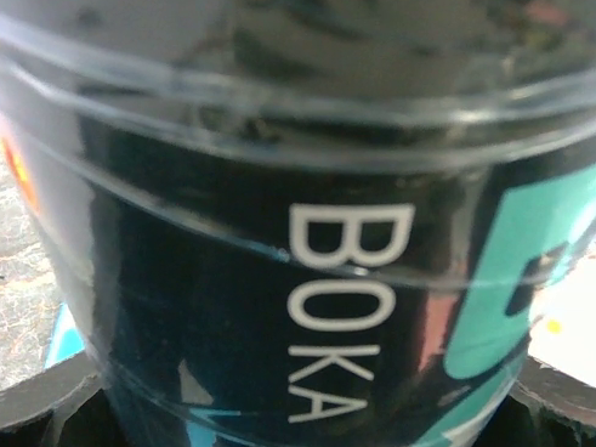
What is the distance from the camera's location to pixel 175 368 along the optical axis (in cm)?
6.0

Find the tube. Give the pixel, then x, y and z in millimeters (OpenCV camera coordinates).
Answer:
(334,258), at (3, 3, 47)

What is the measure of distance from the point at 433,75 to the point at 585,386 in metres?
0.070

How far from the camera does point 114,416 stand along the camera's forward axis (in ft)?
0.285

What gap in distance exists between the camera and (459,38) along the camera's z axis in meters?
0.039

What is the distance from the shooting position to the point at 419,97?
1.60 inches

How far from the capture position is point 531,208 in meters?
0.047

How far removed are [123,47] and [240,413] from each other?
42 millimetres

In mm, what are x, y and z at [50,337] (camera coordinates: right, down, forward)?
(-179, 82, 378)

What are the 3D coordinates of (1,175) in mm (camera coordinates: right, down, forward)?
(-272, -44, 489)

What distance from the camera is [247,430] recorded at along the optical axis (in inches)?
2.48

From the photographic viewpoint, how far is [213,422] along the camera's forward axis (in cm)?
6.4

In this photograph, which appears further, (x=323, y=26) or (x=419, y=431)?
(x=419, y=431)

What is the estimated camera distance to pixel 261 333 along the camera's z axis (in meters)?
0.053

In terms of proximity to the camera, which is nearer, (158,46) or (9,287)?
(158,46)

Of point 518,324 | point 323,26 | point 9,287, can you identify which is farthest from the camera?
point 9,287
